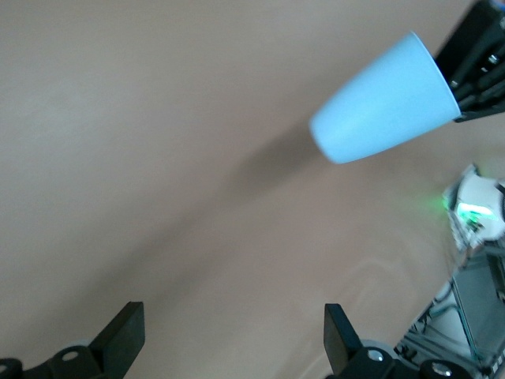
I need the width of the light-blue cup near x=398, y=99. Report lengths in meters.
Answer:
0.090 m.
